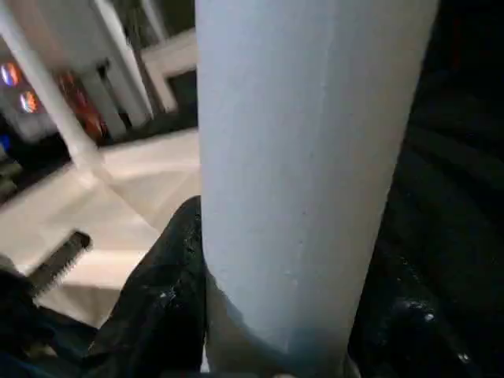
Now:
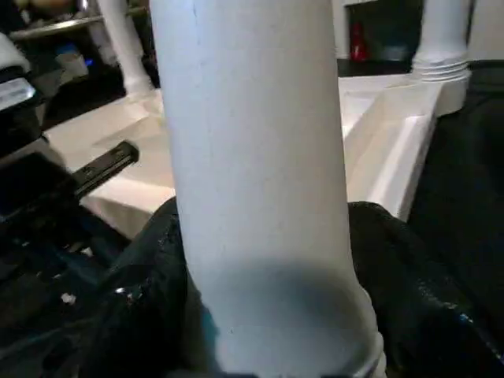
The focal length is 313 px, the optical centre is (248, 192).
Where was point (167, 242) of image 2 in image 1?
on the gripper
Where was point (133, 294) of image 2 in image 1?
on the gripper
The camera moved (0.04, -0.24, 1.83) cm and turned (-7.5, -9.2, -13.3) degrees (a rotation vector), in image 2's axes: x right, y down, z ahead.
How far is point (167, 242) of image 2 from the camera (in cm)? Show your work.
Match in image 1: it moves with the camera, so can't triangulate
Depth by eye ≈ 7.4 cm
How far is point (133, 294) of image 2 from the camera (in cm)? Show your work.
Match in image 1: it moves with the camera, so can't triangulate
Depth by eye ≈ 5.9 cm
